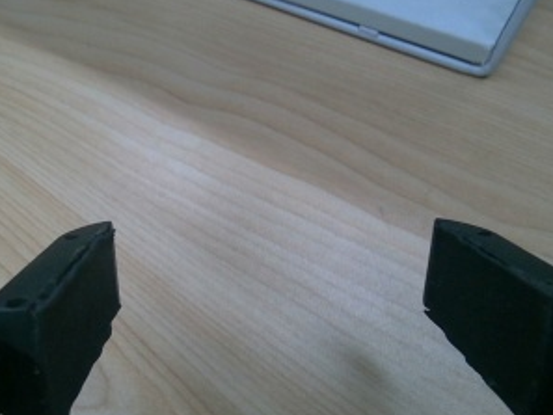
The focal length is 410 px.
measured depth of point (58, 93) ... 7 inches
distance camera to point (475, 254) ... 3 inches
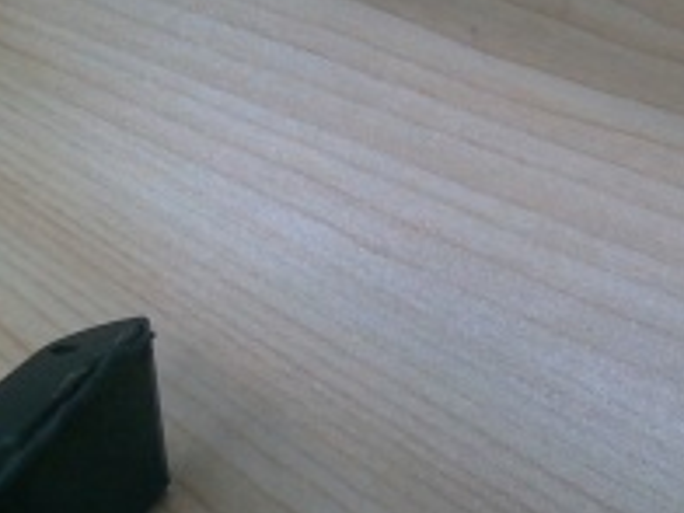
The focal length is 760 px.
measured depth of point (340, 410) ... 4 inches
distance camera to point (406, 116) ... 5 inches
